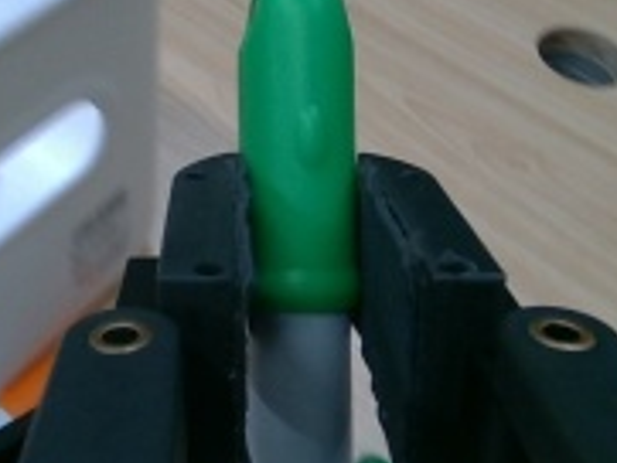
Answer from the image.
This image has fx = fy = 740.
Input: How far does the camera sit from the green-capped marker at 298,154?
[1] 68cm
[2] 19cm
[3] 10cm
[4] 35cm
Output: 3
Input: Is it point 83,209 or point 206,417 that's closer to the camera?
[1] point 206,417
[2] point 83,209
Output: 1
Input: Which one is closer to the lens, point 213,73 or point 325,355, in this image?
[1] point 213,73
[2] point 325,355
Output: 2
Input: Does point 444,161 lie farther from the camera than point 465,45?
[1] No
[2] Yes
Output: 1
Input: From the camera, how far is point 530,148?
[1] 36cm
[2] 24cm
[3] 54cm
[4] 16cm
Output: 1
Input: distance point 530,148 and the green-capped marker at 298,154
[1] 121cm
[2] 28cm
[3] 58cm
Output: 2
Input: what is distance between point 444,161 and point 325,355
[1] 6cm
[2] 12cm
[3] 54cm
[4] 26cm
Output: 4
